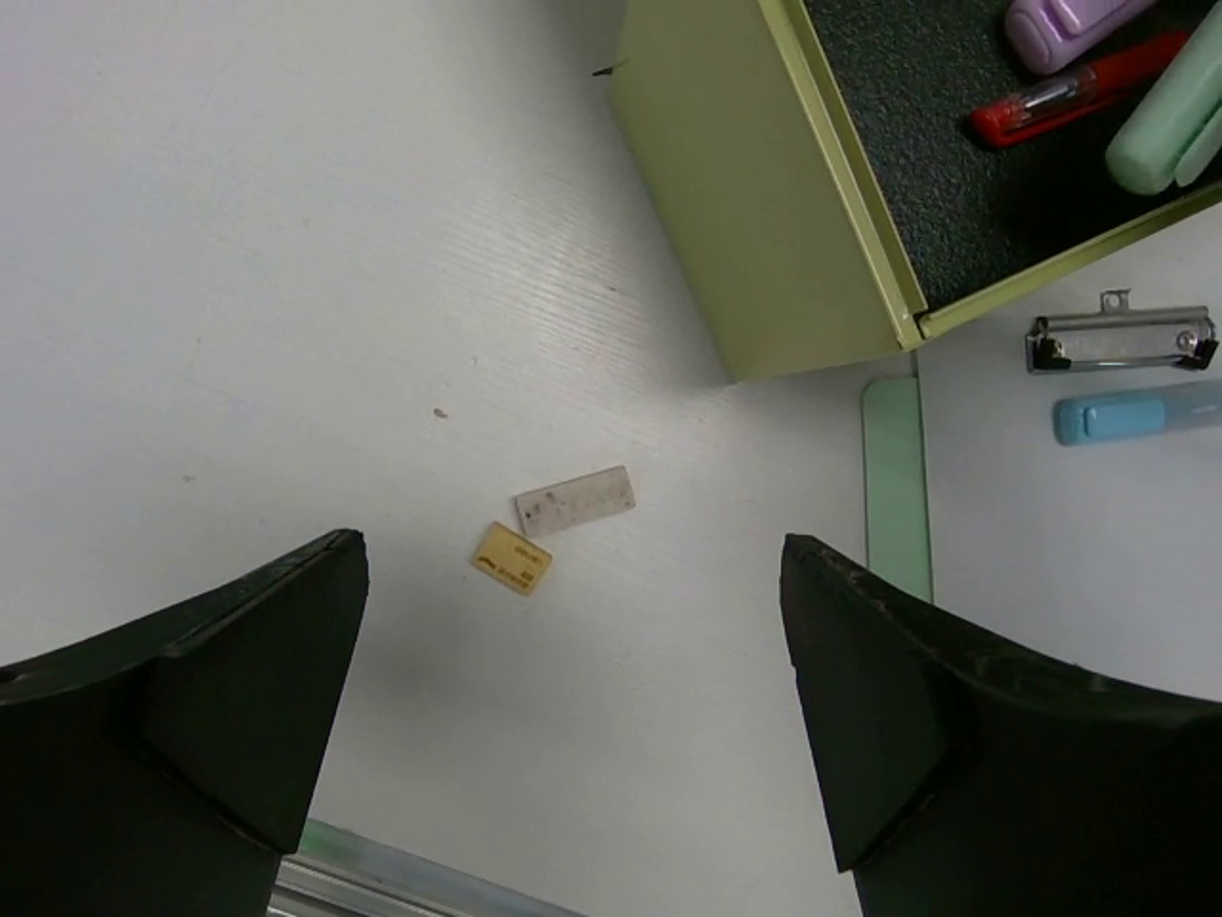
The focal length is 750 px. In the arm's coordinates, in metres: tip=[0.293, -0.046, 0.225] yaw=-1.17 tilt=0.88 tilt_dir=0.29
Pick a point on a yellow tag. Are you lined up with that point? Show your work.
Yellow tag: pixel (516, 562)
Going straight down, the gripper lands at: (530, 494)
Error right in the image ~ -0.006 m
Error up in the image ~ -0.033 m
Image right, in the arm's axes = (cos(yaw), sin(yaw)) = (cos(-1.17), sin(-1.17)) = (0.390, -0.921)
Image up, in the arm's axes = (-sin(yaw), cos(yaw)) = (0.921, 0.390)
Move = error right * image right + error up * image up = -0.006 * (0.390, -0.921) + (-0.033) * (0.921, 0.390) = (-0.033, -0.007) m
New position = tip + move = (0.293, -0.046) + (-0.033, -0.007) = (0.260, -0.053) m
Distance to move = sqrt((-0.033)**2 + (-0.007)**2) = 0.034 m
Lined up (within 0.02 m)? 0.034 >= 0.02, so no
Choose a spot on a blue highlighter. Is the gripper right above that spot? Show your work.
Blue highlighter: pixel (1142, 411)
Going straight down, the gripper lands at: (530, 494)
Error right in the image ~ 0.298 m
Error up in the image ~ 0.039 m
Image right, in the arm's axes = (cos(yaw), sin(yaw)) = (cos(-1.17), sin(-1.17)) = (0.390, -0.921)
Image up, in the arm's axes = (-sin(yaw), cos(yaw)) = (0.921, 0.390)
Move = error right * image right + error up * image up = 0.298 * (0.390, -0.921) + 0.039 * (0.921, 0.390) = (0.152, -0.259) m
New position = tip + move = (0.293, -0.046) + (0.152, -0.259) = (0.445, -0.305) m
Distance to move = sqrt(0.152**2 + (-0.259)**2) = 0.300 m
Lined up (within 0.02 m)? 0.300 >= 0.02, so no
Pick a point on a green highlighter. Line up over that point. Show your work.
Green highlighter: pixel (1169, 142)
Going straight down, the gripper lands at: (530, 494)
Error right in the image ~ 0.146 m
Error up in the image ~ 0.094 m
Image right, in the arm's axes = (cos(yaw), sin(yaw)) = (cos(-1.17), sin(-1.17)) = (0.390, -0.921)
Image up, in the arm's axes = (-sin(yaw), cos(yaw)) = (0.921, 0.390)
Move = error right * image right + error up * image up = 0.146 * (0.390, -0.921) + 0.094 * (0.921, 0.390) = (0.144, -0.098) m
New position = tip + move = (0.293, -0.046) + (0.144, -0.098) = (0.437, -0.144) m
Distance to move = sqrt(0.144**2 + (-0.098)**2) = 0.174 m
Lined up before the move (within 0.02 m)? 0.174 >= 0.02, so no
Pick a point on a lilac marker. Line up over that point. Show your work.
Lilac marker: pixel (1051, 33)
Going straight down, the gripper lands at: (530, 494)
Error right in the image ~ 0.139 m
Error up in the image ~ 0.136 m
Image right, in the arm's axes = (cos(yaw), sin(yaw)) = (cos(-1.17), sin(-1.17)) = (0.390, -0.921)
Image up, in the arm's axes = (-sin(yaw), cos(yaw)) = (0.921, 0.390)
Move = error right * image right + error up * image up = 0.139 * (0.390, -0.921) + 0.136 * (0.921, 0.390) = (0.179, -0.075) m
New position = tip + move = (0.293, -0.046) + (0.179, -0.075) = (0.472, -0.121) m
Distance to move = sqrt(0.179**2 + (-0.075)**2) = 0.194 m
Lined up before the move (within 0.02 m)? 0.194 >= 0.02, so no
